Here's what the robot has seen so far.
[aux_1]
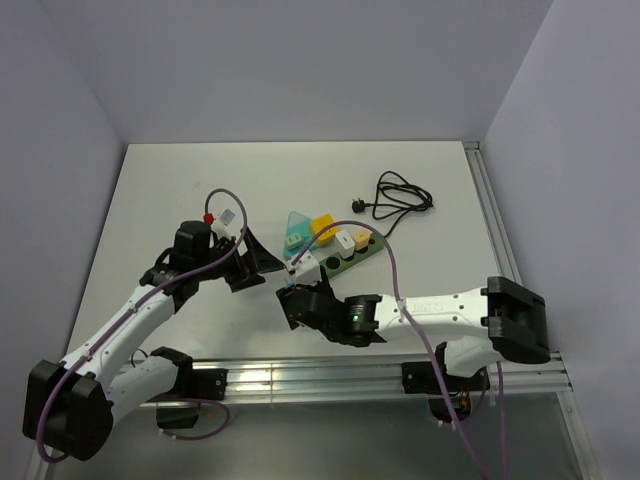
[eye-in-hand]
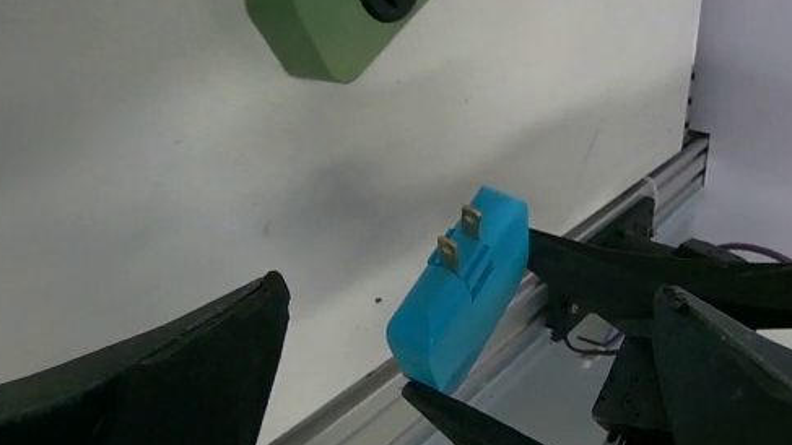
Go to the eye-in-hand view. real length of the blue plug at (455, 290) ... 6.8cm
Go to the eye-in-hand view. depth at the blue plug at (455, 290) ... 19.4cm
